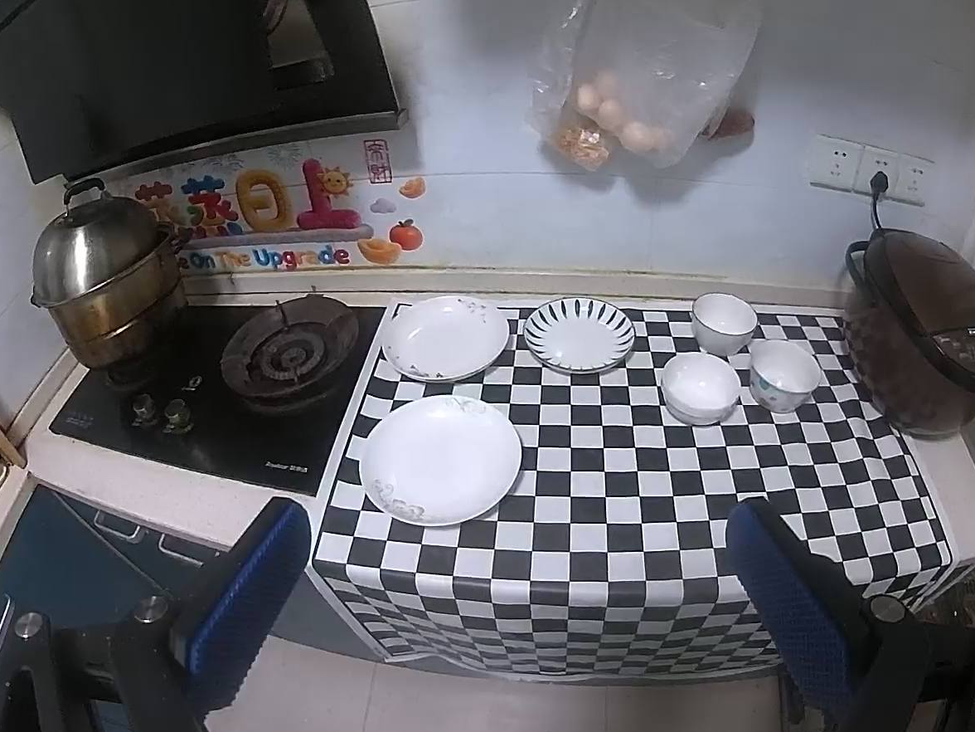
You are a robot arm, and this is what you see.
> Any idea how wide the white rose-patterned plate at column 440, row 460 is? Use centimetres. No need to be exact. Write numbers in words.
twenty-two centimetres
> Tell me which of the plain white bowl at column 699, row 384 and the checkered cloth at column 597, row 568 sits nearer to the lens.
the checkered cloth
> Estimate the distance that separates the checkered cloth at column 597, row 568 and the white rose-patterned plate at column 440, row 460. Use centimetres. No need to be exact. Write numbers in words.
twenty-six centimetres
